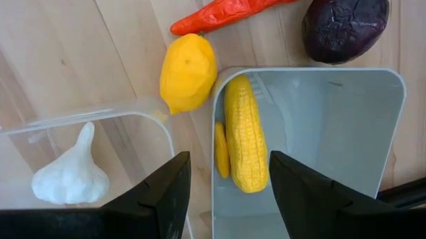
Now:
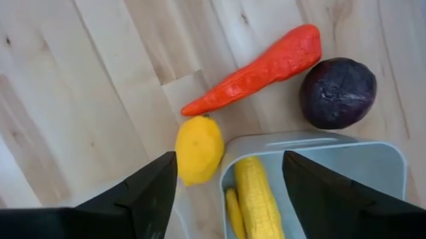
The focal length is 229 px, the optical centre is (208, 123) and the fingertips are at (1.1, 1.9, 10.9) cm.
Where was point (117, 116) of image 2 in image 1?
[93, 28]
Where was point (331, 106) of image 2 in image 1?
[339, 32]
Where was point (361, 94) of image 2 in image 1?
[374, 20]
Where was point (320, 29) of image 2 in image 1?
out of view
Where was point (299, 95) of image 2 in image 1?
[303, 22]
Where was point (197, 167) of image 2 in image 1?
[186, 90]
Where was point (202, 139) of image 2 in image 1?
[194, 58]
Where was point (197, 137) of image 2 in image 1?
[189, 54]
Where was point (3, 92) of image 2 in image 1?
out of view
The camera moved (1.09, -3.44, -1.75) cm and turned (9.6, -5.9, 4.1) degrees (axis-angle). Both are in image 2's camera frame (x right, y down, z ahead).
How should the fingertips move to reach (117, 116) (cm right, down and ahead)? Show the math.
In image 1: (93, 28)
Lens distortion: small
Without the rotation = (93, 28) rotated by (-9.6, 5.9, -4.1) degrees = (121, 80)
Shift in y = 80 - 116 = -36 px
Pixels from centre = 80 - 123 = -43 px
Depth = (focal length · move down - pixels from centre · move ahead) / shift = (229 · (-3.44) - (-43) · (-1.75)) / (-36) = (-787.76 - 75.25) / (-36) = -863.01 / (-36) = 24.0 cm
Right of the camera = (x - centre x) · depth / focal length = (117 - 208) · 24.0 / 229 = -9.5 cm
Down from the camera = (y - centre y) · depth / focal length = (116 - 123) · 24.0 / 229 = -0.7 cm
Offset = (right, down, depth) - fingertips = (-9.5, -0.7, 24.0) - (1.1, 1.9, 10.9) = (-10.6, -2.6, 13.1) cm
Between the fingers? no
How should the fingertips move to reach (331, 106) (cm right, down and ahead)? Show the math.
In image 1: (339, 32)
Lens distortion: small
Without the rotation = (339, 32) rotated by (-9.6, 5.9, -4.1) degrees = (358, 60)
Shift in y = 60 - 106 = -46 px
Pixels from centre = 60 - 123 = -63 px
Depth = (focal length · move down - pixels from centre · move ahead) / shift = (229 · (-3.44) - (-63) · (-1.75)) / (-46) = (-787.76 - 110.25) / (-46) = -898.01 / (-46) = 19.5 cm
Right of the camera = (x - centre x) · depth / focal length = (331 - 208) · 19.5 / 229 = 10.5 cm
Down from the camera = (y - centre y) · depth / focal length = (106 - 123) · 19.5 / 229 = -1.4 cm
Offset = (right, down, depth) - fingertips = (10.5, -1.4, 19.5) - (1.1, 1.9, 10.9) = (9.4, -3.3, 8.6) cm
Between the fingers? no
